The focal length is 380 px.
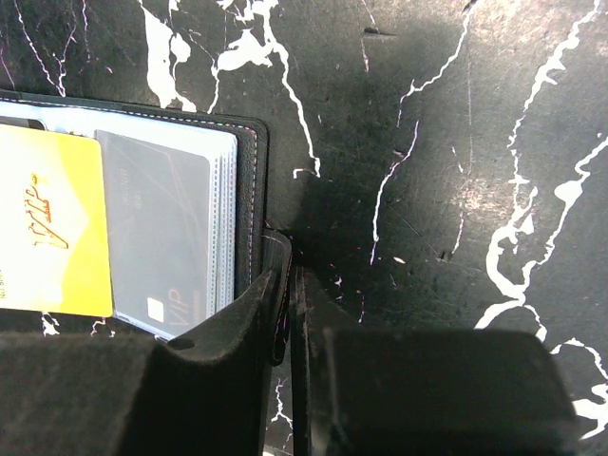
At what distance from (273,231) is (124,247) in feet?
0.214

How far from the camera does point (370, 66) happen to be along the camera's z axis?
11.5 cm

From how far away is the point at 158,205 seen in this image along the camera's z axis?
0.474 ft

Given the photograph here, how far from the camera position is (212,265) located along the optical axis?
0.488 ft

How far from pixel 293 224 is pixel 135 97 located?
0.249 feet

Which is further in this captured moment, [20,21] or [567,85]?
[20,21]

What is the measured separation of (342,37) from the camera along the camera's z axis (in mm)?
113

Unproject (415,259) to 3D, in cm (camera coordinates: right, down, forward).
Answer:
(4.1, 1.0, 13.7)

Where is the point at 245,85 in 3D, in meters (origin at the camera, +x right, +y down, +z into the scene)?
(-0.020, -0.050, 0.127)

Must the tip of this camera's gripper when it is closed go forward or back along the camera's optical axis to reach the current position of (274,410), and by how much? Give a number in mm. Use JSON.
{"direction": "forward", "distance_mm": 41}

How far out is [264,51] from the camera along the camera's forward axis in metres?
0.121

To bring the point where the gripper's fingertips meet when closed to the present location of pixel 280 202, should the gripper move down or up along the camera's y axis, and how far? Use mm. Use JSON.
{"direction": "up", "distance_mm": 28}

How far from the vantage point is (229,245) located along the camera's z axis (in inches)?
5.70

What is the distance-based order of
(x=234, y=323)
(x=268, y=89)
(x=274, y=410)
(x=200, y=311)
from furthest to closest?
(x=274, y=410) > (x=200, y=311) > (x=268, y=89) > (x=234, y=323)

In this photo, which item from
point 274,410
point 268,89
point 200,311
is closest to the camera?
point 268,89

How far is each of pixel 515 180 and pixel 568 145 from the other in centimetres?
1.7

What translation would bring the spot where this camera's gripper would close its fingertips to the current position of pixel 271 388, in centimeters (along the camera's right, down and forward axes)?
(-0.8, 6.1, 3.5)

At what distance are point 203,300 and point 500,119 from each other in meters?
0.127

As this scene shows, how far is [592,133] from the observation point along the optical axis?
0.107m

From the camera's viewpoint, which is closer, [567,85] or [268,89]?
[567,85]

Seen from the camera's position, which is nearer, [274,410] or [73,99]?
[73,99]

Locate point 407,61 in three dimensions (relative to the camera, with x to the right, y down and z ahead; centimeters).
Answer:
(3.1, -5.1, 11.2)

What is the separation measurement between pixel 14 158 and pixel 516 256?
193mm

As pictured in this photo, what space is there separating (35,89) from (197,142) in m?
0.076

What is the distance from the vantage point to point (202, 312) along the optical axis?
0.159 meters

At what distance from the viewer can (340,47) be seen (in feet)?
0.377

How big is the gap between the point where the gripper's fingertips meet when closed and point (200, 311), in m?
0.041
